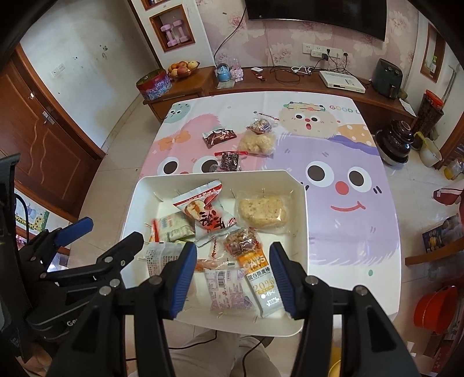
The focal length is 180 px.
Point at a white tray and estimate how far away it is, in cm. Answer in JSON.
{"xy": [301, 208], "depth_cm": 25.8}
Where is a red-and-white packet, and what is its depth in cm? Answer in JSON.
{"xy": [206, 211], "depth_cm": 28.8}
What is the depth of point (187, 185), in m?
0.336
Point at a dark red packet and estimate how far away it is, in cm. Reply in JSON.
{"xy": [219, 136], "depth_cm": 43.1}
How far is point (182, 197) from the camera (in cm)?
31.0
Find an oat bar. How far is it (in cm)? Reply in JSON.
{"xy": [262, 284], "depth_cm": 26.6}
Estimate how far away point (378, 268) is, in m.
0.237
